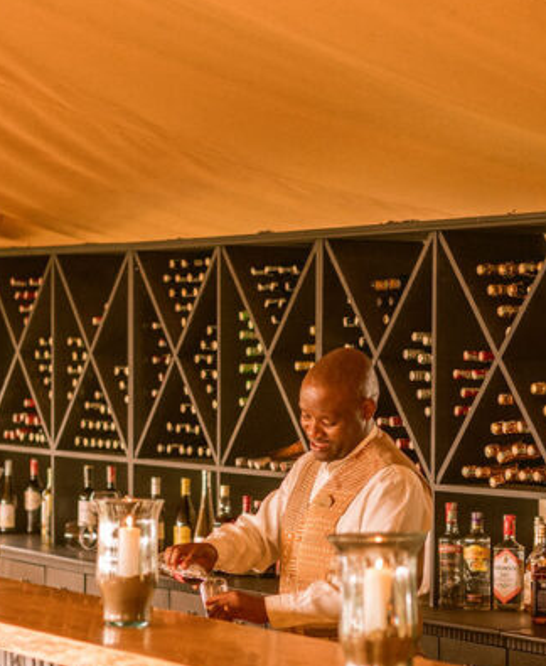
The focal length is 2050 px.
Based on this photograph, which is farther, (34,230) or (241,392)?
(34,230)

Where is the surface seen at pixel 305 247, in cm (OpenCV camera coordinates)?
(12, -31, 747)

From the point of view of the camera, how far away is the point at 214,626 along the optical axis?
441cm

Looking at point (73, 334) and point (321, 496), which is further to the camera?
point (73, 334)

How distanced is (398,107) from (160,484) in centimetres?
257

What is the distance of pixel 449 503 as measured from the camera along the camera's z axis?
6.40 meters

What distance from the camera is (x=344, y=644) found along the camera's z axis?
3503 millimetres

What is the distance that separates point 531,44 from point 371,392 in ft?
3.76

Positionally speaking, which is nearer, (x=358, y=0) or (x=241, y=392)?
(x=358, y=0)

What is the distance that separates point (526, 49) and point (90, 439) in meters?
3.99

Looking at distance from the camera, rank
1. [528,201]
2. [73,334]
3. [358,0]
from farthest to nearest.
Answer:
[73,334], [528,201], [358,0]

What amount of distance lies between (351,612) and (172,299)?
15.1 ft

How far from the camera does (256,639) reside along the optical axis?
419 cm

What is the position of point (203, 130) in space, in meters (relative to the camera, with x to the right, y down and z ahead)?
(-0.23, -0.66, 6.83)

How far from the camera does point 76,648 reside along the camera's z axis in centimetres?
401

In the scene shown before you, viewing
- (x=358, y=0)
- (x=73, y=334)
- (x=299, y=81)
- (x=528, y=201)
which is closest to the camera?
(x=358, y=0)

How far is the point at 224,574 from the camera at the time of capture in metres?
6.50

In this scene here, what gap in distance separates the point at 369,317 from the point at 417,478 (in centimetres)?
144

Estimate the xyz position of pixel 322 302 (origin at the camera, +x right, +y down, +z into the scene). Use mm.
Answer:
(168, -102, 6944)

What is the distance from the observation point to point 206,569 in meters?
5.31

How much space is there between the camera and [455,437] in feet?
20.8

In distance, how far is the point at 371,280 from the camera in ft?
22.6

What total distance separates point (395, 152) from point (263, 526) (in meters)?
1.35
